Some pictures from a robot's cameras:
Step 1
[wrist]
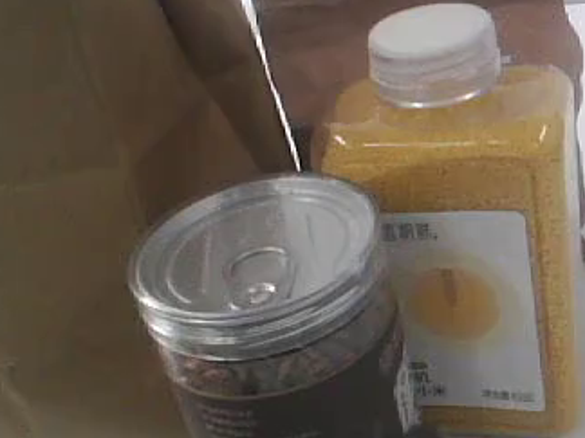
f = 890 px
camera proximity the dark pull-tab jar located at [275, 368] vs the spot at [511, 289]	The dark pull-tab jar located at [275, 368].
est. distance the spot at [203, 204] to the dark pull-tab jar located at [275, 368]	0.06m.
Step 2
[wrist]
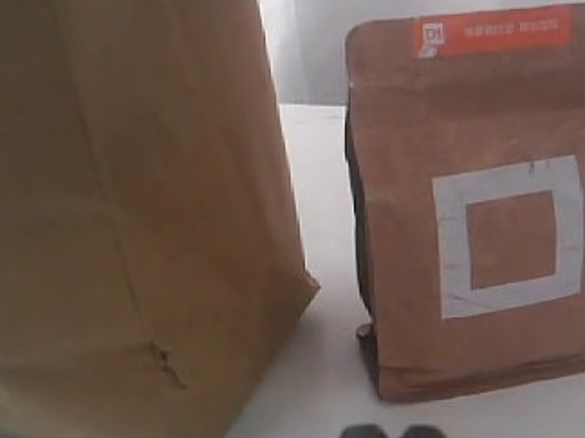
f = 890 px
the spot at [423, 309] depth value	0.40m.
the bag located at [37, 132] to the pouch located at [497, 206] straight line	0.19m.
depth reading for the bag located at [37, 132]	0.31m.
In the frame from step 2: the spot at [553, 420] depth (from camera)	0.40m.
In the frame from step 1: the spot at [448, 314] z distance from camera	0.30m.
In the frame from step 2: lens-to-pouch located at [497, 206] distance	0.39m.
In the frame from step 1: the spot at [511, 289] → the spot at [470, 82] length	0.07m.
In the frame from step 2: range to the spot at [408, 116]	0.38m.
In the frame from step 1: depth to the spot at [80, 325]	0.32m.
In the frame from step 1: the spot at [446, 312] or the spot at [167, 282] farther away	The spot at [446, 312].
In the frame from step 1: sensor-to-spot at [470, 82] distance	0.27m.
